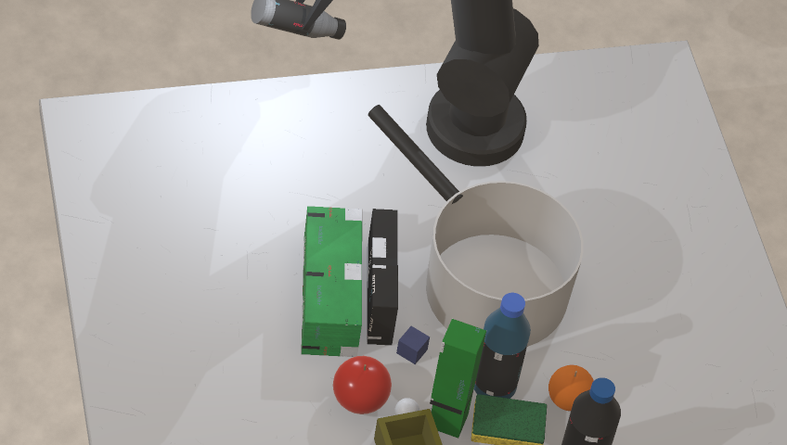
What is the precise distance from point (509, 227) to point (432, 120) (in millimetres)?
207

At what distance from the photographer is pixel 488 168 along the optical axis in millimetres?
3316

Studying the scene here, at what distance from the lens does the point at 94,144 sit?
10.745 ft

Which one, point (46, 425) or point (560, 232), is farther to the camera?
point (46, 425)

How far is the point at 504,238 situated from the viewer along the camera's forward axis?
3.236 meters

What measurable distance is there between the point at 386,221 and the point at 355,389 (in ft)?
0.850

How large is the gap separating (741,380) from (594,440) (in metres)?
0.294

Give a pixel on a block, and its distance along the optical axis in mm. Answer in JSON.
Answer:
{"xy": [413, 345], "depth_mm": 3079}

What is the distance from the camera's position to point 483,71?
3173mm

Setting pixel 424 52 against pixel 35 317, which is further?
pixel 424 52

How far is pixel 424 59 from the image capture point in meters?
4.544

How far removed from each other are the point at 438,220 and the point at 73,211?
0.503 m

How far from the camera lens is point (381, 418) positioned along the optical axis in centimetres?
298.2

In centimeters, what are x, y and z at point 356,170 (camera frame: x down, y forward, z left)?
(-7.4, 329.1, 5.1)

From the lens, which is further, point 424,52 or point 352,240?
point 424,52

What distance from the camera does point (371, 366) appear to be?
9.859 ft

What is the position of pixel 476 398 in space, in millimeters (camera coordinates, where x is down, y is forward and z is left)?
(228, 3045, -108)

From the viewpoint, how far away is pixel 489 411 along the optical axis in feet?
9.953
